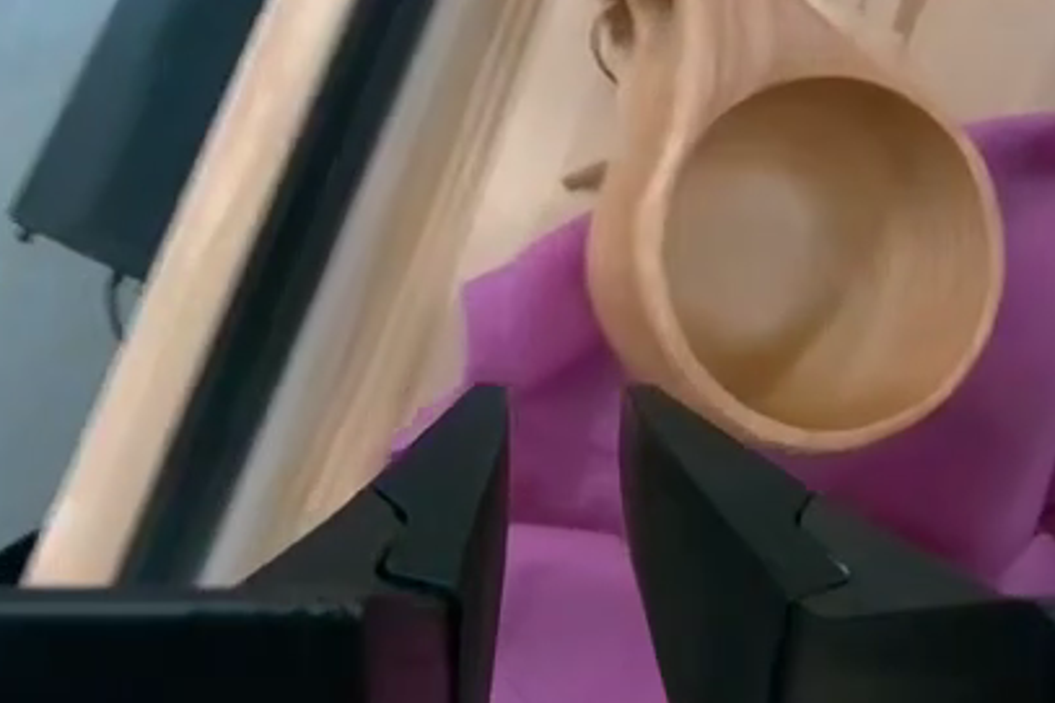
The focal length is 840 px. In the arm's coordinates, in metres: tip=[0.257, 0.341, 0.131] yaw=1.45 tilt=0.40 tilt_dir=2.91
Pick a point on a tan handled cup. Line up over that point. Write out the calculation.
Tan handled cup: at (791, 260)
Going straight down, the gripper lands at: (517, 368)
Offset right in the picture ≈ 0.078 m
Offset up in the picture ≈ 0.031 m
Picture right, in the arm's axes = (cos(yaw), sin(yaw)) = (cos(1.45), sin(1.45)) = (0.121, 0.993)
Picture up, in the arm's axes = (-sin(yaw), cos(yaw)) = (-0.993, 0.121)
Move = offset right × picture right + offset up × picture up = 0.078 × (0.121, 0.993) + 0.031 × (-0.993, 0.121) = (-0.021, 0.081) m
Goal = tip + move = (0.257, 0.341) + (-0.021, 0.081) = (0.236, 0.422) m
Distance to move = √((-0.021)² + 0.081²) = 0.084 m
Lined up before moving (within 0.02 m)? 0.084 ≥ 0.02, so no
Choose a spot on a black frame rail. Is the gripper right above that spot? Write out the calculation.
Black frame rail: at (314, 195)
Going straight down, the gripper lands at: (517, 368)
Offset right in the picture ≈ -0.056 m
Offset up in the picture ≈ 0.048 m
Picture right, in the arm's axes = (cos(yaw), sin(yaw)) = (cos(1.45), sin(1.45)) = (0.121, 0.993)
Picture up, in the arm's axes = (-sin(yaw), cos(yaw)) = (-0.993, 0.121)
Move = offset right × picture right + offset up × picture up = -0.056 × (0.121, 0.993) + 0.048 × (-0.993, 0.121) = (-0.054, -0.050) m
Goal = tip + move = (0.257, 0.341) + (-0.054, -0.050) = (0.203, 0.291) m
Distance to move = √((-0.054)² + (-0.050)²) = 0.074 m
Lined up (within 0.02 m)? 0.074 ≥ 0.02, so no
